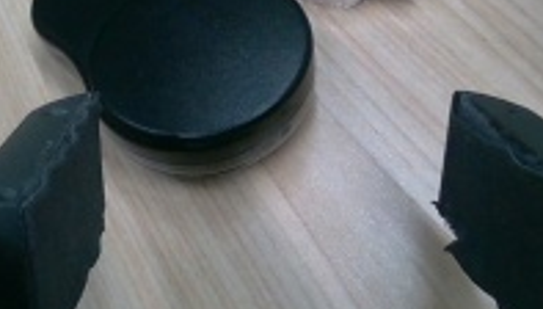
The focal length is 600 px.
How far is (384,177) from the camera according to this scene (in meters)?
0.12

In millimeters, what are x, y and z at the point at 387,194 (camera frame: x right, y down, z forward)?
(23, 8, 124)

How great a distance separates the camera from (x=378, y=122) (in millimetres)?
132

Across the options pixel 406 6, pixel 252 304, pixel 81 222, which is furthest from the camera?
pixel 406 6

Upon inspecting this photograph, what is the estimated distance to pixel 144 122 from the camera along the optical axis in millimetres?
115

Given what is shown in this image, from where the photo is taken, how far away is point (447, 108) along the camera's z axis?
0.435 feet

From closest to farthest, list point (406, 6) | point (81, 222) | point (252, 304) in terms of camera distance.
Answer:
point (81, 222) < point (252, 304) < point (406, 6)

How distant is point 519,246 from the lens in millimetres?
76

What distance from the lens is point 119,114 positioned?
117mm

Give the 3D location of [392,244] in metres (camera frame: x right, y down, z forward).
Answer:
(0.023, 0.017, 0.118)

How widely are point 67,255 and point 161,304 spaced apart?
0.137ft

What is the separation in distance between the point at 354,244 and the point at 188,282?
33 millimetres

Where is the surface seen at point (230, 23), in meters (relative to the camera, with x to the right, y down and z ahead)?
(-0.009, -0.028, 0.126)

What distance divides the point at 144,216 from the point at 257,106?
3.3cm

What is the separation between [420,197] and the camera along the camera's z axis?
0.12 meters

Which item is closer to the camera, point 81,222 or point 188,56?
point 81,222

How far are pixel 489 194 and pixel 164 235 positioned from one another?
65 mm

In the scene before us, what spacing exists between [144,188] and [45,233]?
2.32 inches

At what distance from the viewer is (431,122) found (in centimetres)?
13.1

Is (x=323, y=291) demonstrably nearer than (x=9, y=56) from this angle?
Yes

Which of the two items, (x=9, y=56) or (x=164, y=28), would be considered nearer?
(x=164, y=28)

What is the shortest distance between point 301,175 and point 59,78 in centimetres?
6.5

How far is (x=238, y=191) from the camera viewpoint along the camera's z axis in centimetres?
12.6
